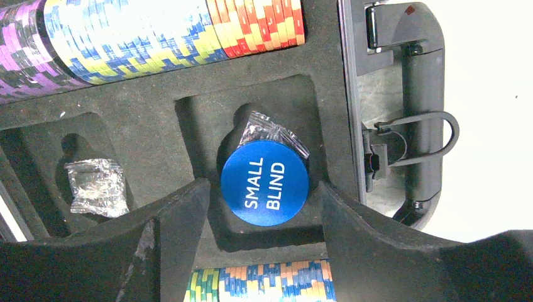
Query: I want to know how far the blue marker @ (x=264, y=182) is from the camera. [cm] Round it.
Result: 14
